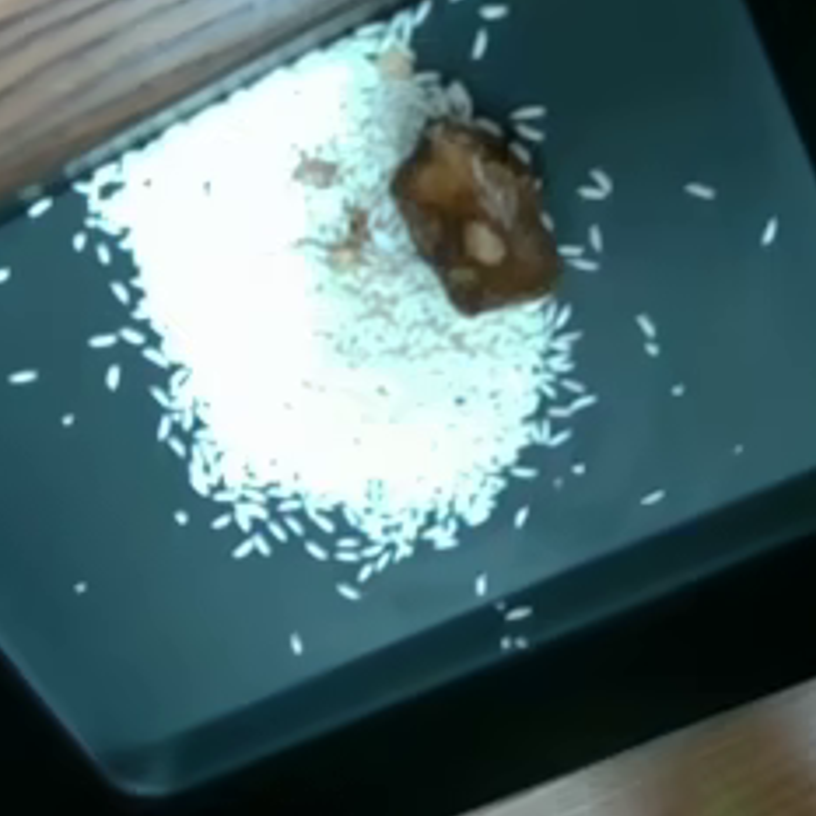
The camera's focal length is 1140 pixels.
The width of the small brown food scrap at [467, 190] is 28 mm.
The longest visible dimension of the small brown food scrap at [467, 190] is 41 mm.
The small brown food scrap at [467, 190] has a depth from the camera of 243 mm.
